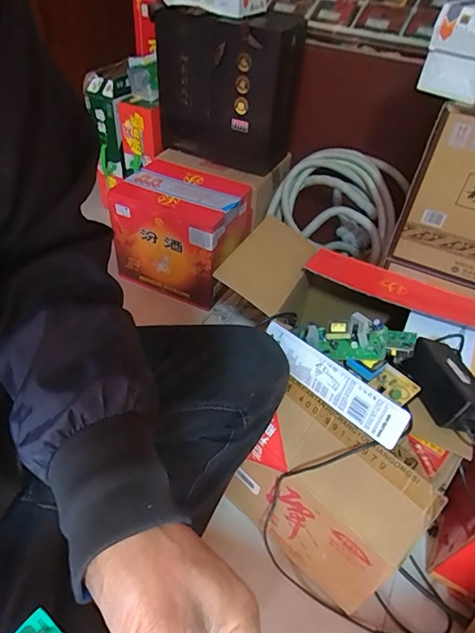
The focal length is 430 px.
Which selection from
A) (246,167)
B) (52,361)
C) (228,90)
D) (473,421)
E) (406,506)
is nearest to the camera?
(52,361)

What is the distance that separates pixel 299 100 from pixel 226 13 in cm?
31.7

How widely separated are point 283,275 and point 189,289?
37.3 centimetres

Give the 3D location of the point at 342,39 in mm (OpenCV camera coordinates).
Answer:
(266, -704, 1120)

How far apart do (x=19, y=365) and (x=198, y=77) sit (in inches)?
42.54

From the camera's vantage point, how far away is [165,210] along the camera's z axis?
110.8cm

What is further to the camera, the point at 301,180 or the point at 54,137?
the point at 301,180

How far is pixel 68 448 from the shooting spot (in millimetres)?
250

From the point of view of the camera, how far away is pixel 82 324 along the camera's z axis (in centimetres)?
27.8

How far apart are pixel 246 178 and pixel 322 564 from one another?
0.979 meters

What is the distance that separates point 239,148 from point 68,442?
1.106 meters

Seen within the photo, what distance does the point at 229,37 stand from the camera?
1.030 m

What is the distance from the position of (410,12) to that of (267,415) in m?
1.027

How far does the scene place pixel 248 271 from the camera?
0.876 m

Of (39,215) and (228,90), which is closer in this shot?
(39,215)

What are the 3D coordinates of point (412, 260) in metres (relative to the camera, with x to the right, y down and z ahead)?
(0.376, -0.121, 0.941)

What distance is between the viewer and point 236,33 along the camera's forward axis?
1.017 metres

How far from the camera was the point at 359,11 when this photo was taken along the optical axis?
109.1cm

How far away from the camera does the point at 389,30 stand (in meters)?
1.057

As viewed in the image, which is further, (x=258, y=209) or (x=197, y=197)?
(x=258, y=209)

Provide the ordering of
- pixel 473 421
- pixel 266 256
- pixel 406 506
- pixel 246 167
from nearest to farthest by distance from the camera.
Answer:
pixel 406 506, pixel 473 421, pixel 266 256, pixel 246 167

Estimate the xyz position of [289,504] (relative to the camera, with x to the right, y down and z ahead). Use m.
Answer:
(0.080, 0.292, 0.658)

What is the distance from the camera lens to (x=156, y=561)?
202 millimetres
